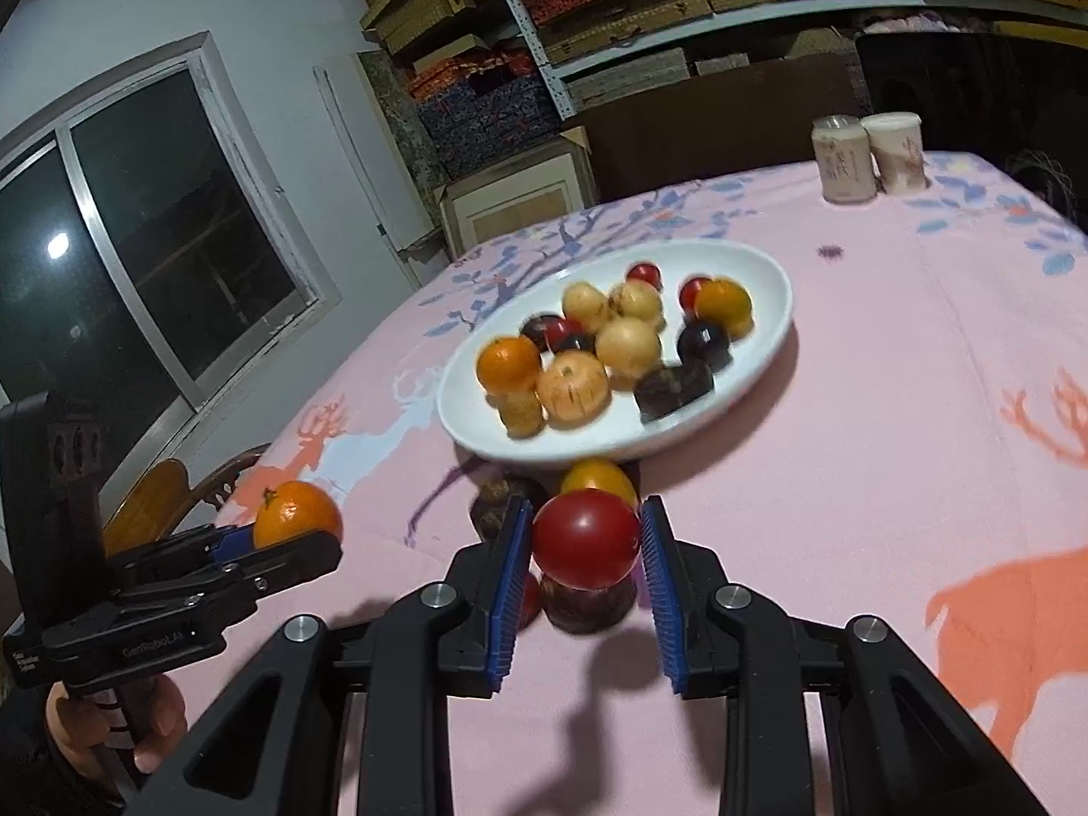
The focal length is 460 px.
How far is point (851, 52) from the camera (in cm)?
82.8
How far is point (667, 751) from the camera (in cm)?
12.6
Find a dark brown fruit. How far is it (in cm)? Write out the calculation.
Position in the image: (669, 387)
Edges: (637, 403), (709, 369)
Span in the image = sqrt((709 - 637)**2 + (403 - 369)**2) = 80 px
Actual span ~ 4.3 cm
Depth = focal length * actual span / span in the image = 460 * 4.3 / 80 = 24.7 cm
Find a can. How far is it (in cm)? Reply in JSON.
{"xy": [840, 137], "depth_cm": 37.0}
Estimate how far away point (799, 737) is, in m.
0.043
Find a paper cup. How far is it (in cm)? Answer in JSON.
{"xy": [894, 134], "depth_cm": 34.4}
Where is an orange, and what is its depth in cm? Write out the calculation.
Position in the image: (507, 364)
Edges: (476, 369), (540, 360)
Span in the image = sqrt((540 - 476)**2 + (369 - 360)**2) = 65 px
Actual span ~ 4.6 cm
Depth = focal length * actual span / span in the image = 460 * 4.6 / 65 = 32.6 cm
